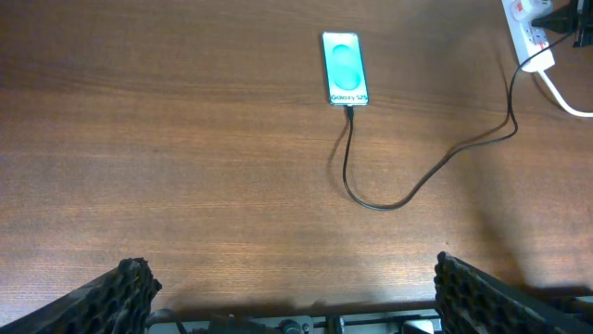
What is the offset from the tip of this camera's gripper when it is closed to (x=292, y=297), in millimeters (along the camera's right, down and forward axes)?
(-6, 146, 322)

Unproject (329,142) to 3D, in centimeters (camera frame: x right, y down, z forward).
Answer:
(5.3, -4.1, 49.3)

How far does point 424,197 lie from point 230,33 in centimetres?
43.2

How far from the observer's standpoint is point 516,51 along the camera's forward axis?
63.0 cm

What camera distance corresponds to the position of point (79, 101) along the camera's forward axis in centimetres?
44.1

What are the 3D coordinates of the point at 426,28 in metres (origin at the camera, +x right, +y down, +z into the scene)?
(0.262, -0.282, 0.605)

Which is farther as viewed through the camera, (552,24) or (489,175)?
(552,24)

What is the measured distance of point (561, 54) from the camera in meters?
0.654

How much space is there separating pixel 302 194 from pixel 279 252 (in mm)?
93

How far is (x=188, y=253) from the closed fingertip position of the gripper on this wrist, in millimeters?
358

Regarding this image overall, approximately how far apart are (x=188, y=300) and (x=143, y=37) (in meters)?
0.414

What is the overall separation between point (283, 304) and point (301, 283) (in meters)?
0.037

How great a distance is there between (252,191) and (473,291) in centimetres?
38.7

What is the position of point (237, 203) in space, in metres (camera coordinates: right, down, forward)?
(-0.087, 0.053, 0.440)

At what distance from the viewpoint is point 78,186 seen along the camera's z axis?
0.409 meters

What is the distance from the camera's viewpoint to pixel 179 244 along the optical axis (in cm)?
41.1

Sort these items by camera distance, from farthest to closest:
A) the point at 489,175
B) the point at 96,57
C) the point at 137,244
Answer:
the point at 489,175 → the point at 96,57 → the point at 137,244

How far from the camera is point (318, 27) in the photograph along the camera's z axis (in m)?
0.557

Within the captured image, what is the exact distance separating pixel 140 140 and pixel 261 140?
17.9 cm

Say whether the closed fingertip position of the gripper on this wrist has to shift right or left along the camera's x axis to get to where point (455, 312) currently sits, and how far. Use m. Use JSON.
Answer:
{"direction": "right", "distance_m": 0.048}

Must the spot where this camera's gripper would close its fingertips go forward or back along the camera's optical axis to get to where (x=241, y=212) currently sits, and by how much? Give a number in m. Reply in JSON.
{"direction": "forward", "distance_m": 0.342}

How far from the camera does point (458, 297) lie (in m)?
0.087

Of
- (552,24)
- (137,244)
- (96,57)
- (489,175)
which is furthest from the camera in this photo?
(552,24)

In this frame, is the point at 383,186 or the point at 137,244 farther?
the point at 383,186

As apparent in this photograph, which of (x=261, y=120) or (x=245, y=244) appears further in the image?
(x=261, y=120)

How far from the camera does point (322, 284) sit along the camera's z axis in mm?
429

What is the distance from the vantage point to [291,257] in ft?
1.417
